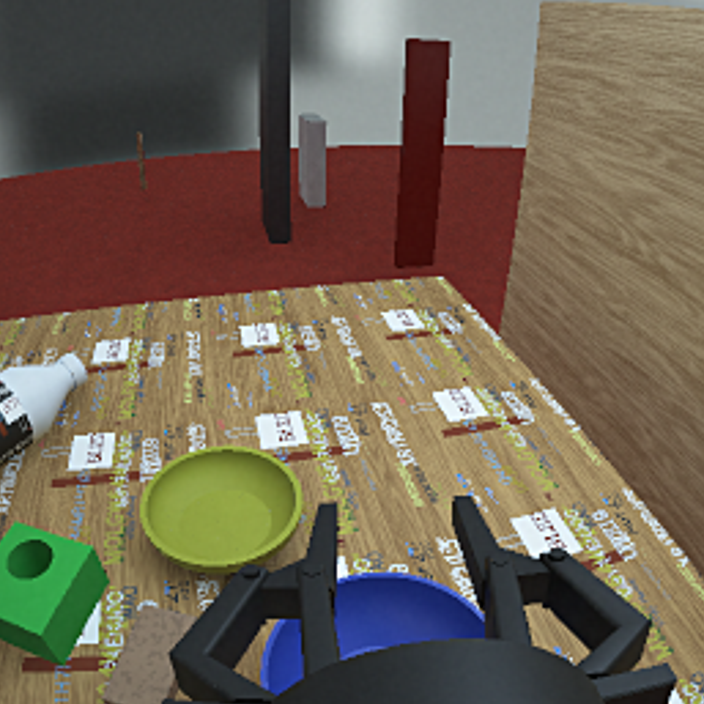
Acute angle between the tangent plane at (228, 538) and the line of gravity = 90°
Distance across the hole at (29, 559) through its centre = 1.2 in
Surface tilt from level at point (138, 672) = 0°
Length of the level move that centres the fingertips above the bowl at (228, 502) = 5.9 in
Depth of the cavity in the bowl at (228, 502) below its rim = 0.9 in
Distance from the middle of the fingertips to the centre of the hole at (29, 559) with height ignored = 7.9 in
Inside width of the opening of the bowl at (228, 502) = 3.7 in
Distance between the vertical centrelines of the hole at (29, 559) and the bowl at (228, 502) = 4.9 in
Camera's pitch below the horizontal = 32°
